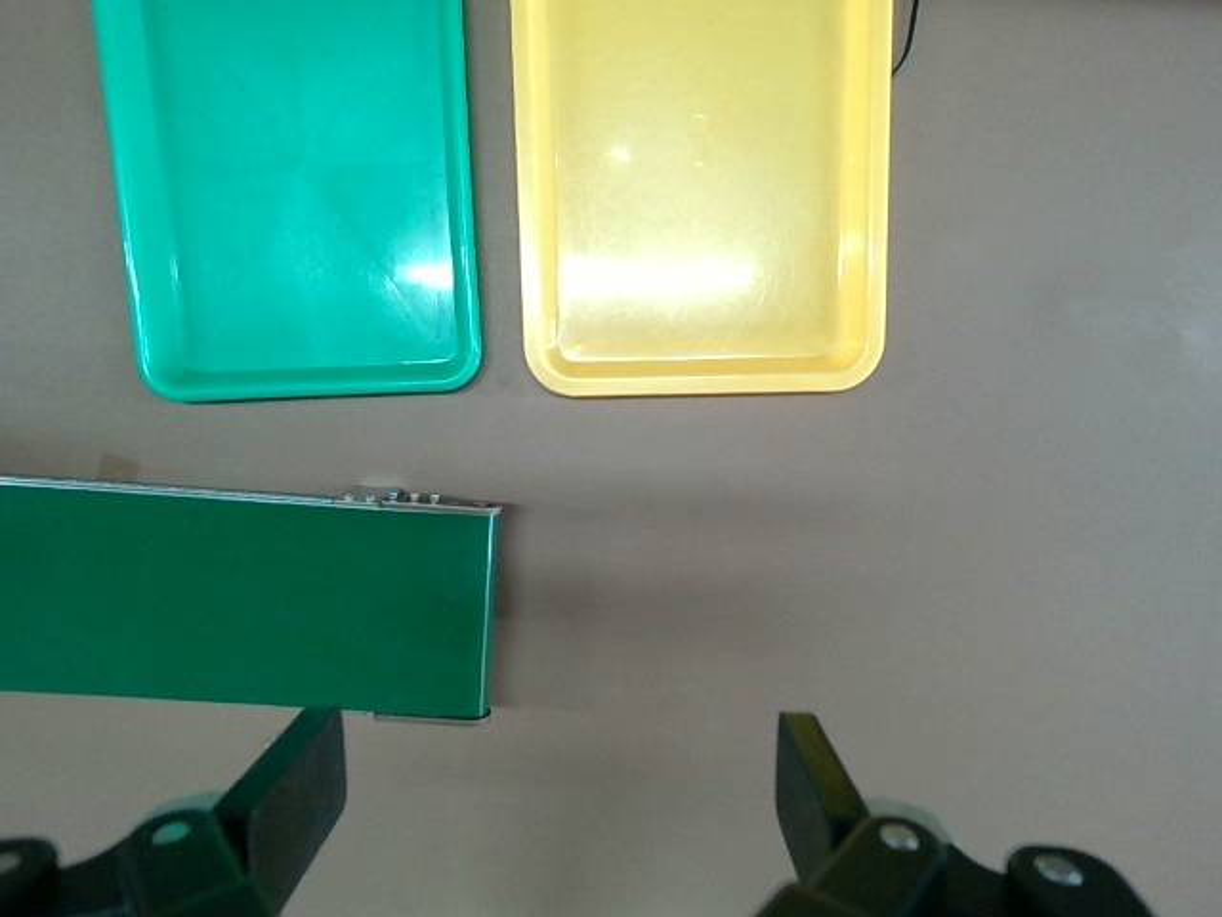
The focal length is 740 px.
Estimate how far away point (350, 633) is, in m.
0.519
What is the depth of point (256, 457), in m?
0.570
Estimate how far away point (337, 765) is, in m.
0.147
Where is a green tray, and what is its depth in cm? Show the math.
Position in the image: (291, 144)
Endpoints: (118, 204), (471, 184)
Size in the image = sqrt((471 - 118)**2 + (204 - 184)**2) = 354 px
Physical size ~ 25.1 cm
Distance from the camera = focal length * physical size / size in the image = 740 * 25.1 / 354 = 52.5 cm
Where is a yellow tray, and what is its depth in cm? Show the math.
Position in the image: (701, 138)
Endpoints: (520, 197), (884, 197)
Size in the image = 884 - 520 = 364 px
Physical size ~ 26.3 cm
Distance from the camera = focal length * physical size / size in the image = 740 * 26.3 / 364 = 53.5 cm
